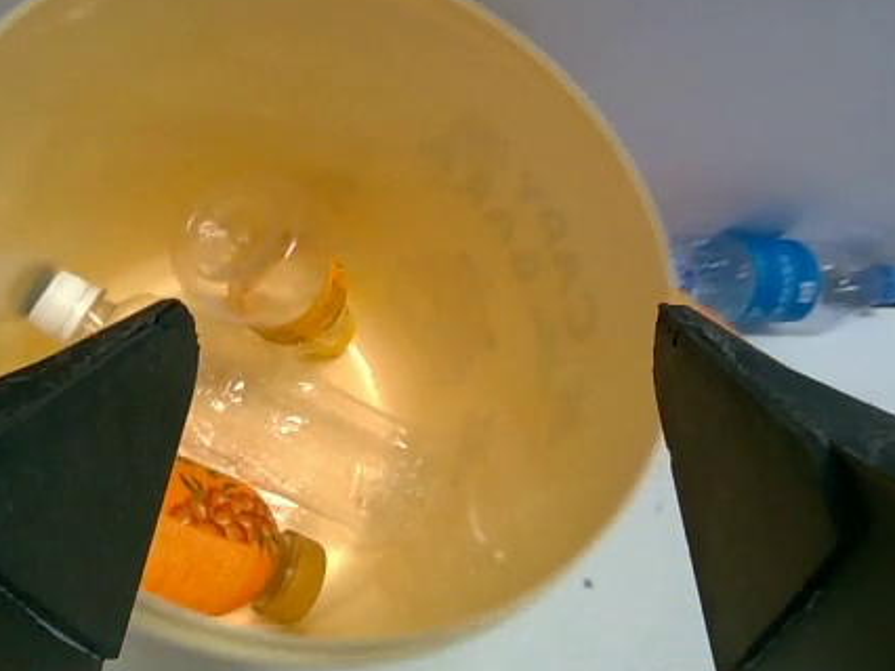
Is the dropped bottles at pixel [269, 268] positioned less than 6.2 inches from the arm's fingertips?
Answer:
No.
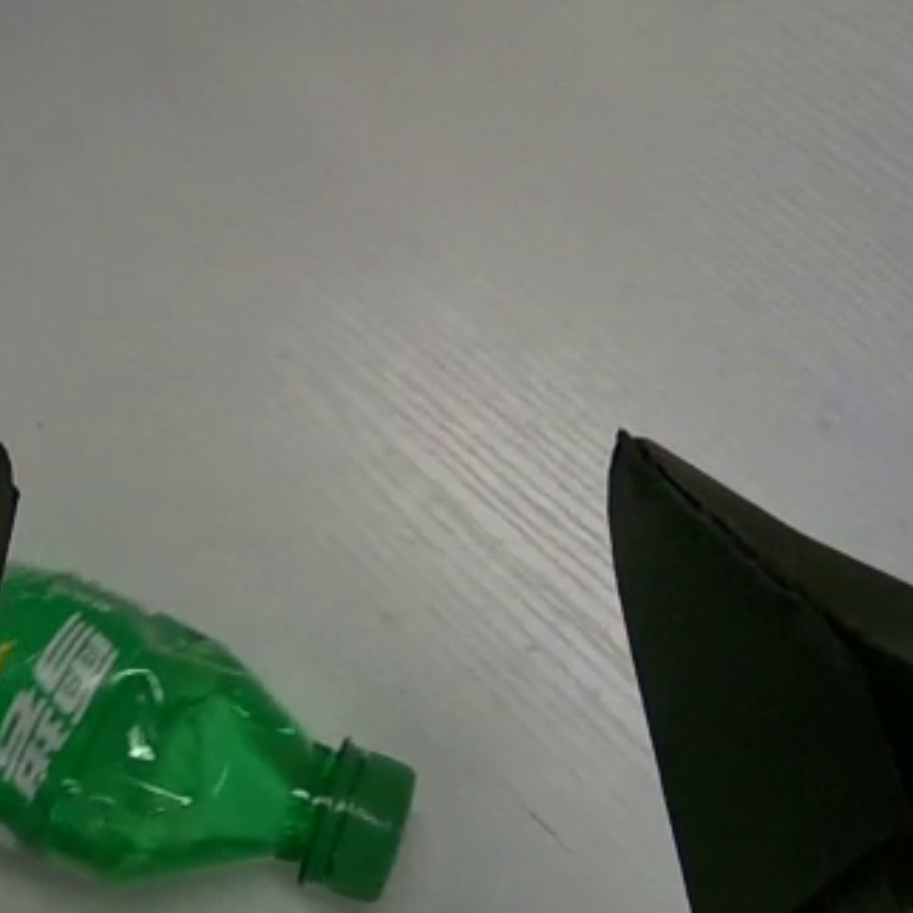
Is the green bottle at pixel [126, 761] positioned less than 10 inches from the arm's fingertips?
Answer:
Yes.
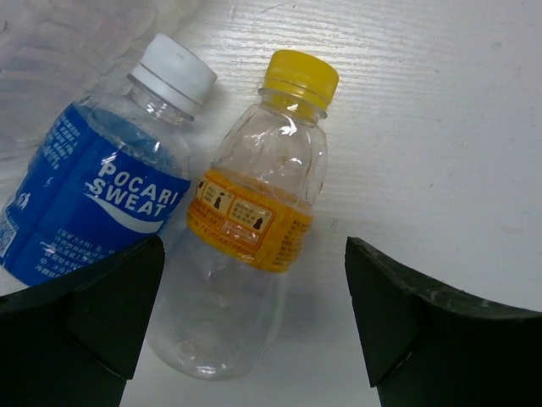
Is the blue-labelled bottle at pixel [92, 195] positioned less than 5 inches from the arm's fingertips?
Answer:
Yes.
